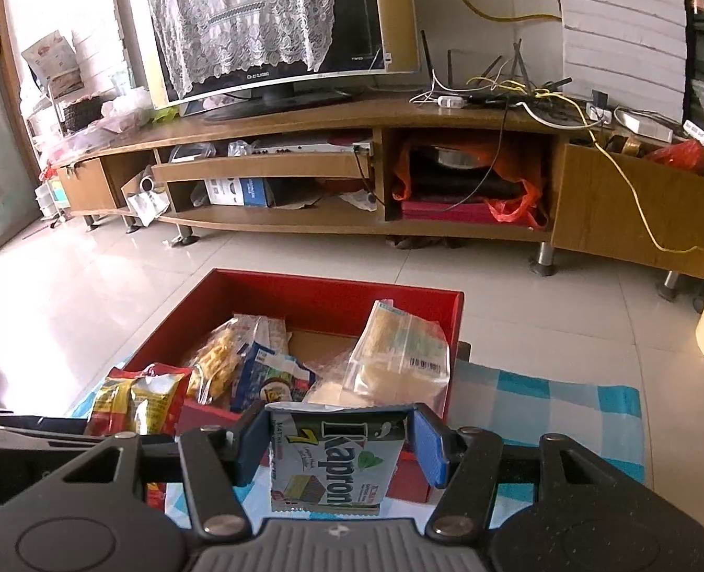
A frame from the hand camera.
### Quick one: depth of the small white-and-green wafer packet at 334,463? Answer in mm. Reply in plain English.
Relative to the camera, the small white-and-green wafer packet at 334,463 sits at a depth of 131 mm.

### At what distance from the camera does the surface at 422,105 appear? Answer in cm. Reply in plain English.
From the lens, the surface at 422,105 is about 82.9 cm away.

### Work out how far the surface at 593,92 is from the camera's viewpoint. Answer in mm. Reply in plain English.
The camera sees the surface at 593,92 at a depth of 747 mm.

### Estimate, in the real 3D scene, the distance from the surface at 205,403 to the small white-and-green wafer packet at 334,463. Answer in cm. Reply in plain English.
The small white-and-green wafer packet at 334,463 lies at a distance from the surface at 205,403 of about 19.6 cm.

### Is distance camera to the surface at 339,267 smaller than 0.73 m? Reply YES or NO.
NO

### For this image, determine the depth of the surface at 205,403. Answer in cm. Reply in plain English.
In camera coordinates, the surface at 205,403 has a depth of 28.9 cm.

